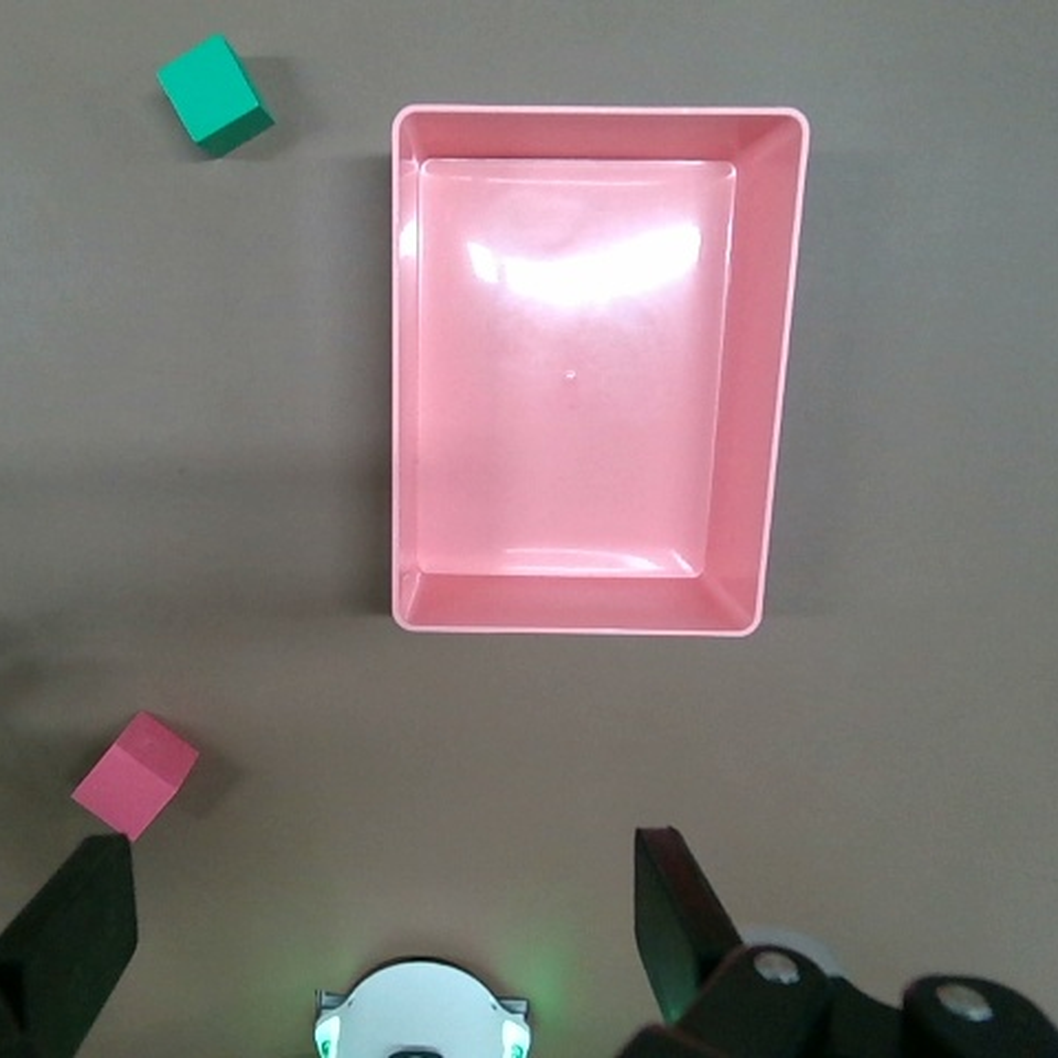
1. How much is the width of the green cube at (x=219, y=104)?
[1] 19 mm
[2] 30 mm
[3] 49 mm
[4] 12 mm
3
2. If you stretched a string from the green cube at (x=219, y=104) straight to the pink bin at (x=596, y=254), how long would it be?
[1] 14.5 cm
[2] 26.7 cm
2
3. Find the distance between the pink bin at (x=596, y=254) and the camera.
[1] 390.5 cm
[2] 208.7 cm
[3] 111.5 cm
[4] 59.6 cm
4
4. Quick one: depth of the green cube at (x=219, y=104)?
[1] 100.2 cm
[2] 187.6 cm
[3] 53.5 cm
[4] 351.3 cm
3
